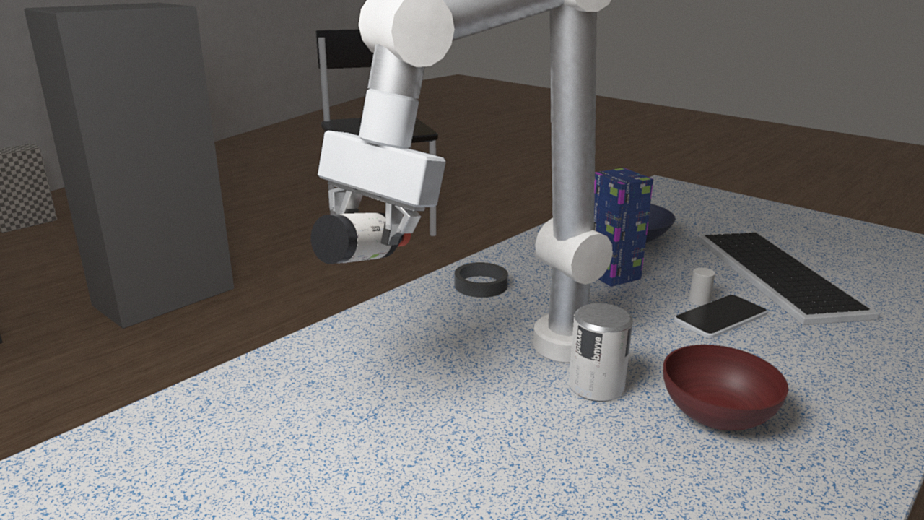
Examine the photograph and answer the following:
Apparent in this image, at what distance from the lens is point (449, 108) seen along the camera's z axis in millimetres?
5685

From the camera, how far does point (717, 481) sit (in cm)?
76.8

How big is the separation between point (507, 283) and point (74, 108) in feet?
5.034

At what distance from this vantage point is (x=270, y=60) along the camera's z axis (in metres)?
4.962

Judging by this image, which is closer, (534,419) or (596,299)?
(534,419)

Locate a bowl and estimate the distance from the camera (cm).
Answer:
[723,386], 91.9 cm

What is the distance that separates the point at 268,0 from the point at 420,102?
1.546 meters

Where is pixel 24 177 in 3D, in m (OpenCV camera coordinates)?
(-1.942, -0.367, 3.085)

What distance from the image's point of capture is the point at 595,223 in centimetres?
122.2

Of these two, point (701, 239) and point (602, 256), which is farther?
point (701, 239)

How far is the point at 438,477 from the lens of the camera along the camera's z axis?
2.522 feet

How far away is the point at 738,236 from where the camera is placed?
4.595 feet

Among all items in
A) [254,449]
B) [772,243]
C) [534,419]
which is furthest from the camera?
[772,243]

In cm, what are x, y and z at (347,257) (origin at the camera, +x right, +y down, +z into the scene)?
(-12.0, -0.3, 72.9)

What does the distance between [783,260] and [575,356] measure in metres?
0.611

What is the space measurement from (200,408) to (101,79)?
1553 mm

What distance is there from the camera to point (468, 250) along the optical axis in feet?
9.697

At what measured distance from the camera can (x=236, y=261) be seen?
111.27 inches
